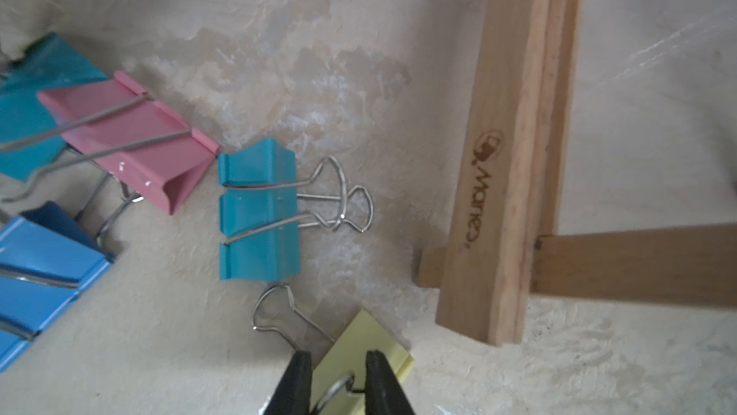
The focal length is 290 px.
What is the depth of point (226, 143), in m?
0.13
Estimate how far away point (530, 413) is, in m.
0.14
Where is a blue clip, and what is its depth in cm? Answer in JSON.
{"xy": [260, 216], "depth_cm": 11.3}
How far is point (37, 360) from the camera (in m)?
0.11
